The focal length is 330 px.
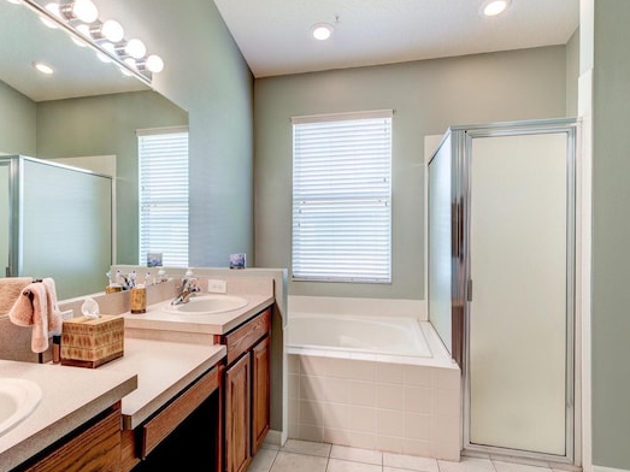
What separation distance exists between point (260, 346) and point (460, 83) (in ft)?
8.97

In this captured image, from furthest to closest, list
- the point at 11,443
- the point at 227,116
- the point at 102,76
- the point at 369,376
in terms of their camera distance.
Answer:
the point at 227,116 > the point at 369,376 > the point at 102,76 > the point at 11,443

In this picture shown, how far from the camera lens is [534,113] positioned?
2857 millimetres

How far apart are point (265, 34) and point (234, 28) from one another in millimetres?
263

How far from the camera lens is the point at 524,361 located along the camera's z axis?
2.06 m

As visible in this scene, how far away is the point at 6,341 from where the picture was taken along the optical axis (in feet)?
3.16

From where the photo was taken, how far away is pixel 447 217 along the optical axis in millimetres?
2201

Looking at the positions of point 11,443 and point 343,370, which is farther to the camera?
point 343,370

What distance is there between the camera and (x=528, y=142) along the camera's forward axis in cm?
203

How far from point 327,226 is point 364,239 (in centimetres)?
37

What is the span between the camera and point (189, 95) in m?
2.14

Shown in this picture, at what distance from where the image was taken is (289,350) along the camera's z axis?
6.94 ft

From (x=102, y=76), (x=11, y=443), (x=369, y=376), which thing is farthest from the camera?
(x=369, y=376)

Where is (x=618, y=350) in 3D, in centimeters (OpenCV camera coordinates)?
(158, 60, 185)

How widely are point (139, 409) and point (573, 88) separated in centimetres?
351

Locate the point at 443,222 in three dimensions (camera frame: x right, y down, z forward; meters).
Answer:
(0.87, -0.10, 2.33)

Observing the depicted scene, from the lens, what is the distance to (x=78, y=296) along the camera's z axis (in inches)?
50.6

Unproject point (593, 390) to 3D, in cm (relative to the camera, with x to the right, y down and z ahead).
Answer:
(148, 83, 188)

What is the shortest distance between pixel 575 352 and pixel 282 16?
9.81 ft

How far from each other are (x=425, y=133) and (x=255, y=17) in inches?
67.7

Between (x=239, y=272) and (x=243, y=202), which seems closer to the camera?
(x=239, y=272)

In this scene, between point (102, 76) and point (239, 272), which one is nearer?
point (102, 76)

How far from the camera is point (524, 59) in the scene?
2.86 metres
